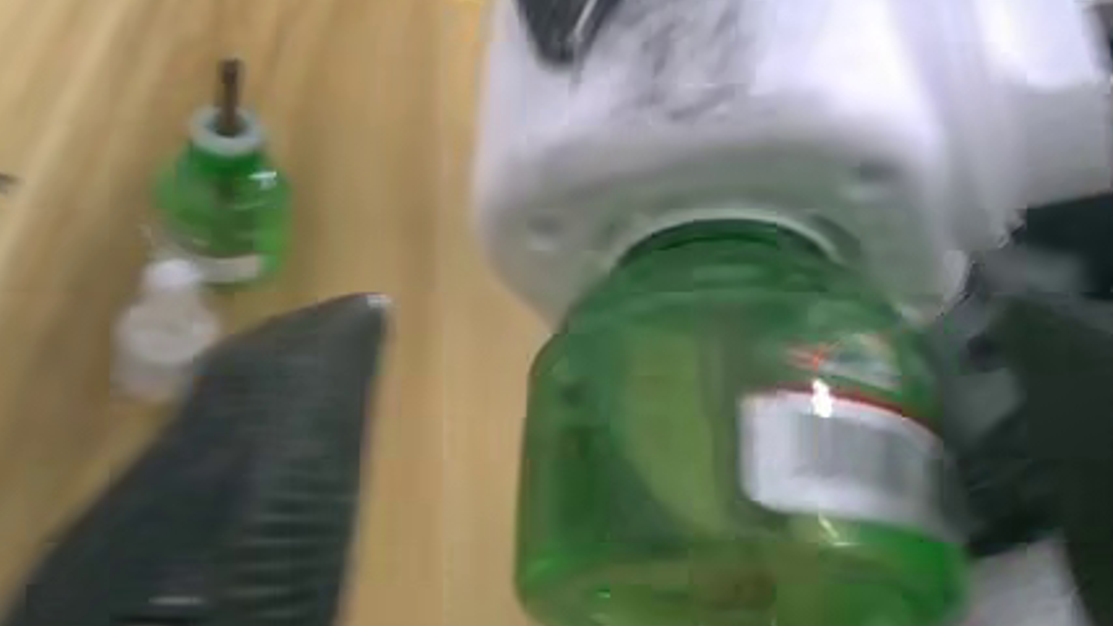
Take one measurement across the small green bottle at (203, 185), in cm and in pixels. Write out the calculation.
True span ≈ 3.6 cm
Edges: (158, 204), (269, 159)
Span in pixels = √((269 − 158)² + (204 − 159)²) = 120 px
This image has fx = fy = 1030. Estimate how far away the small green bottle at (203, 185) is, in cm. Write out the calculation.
Distance from the camera = focal length × true span ÷ span in pixels = 1030 × 3.6 ÷ 120 = 30.9 cm
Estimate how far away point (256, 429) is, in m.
0.069
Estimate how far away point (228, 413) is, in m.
0.071
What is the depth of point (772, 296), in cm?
9.1
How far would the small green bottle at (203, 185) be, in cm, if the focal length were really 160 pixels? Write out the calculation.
Distance from the camera = focal length × true span ÷ span in pixels = 160 × 3.6 ÷ 120 = 4.8 cm
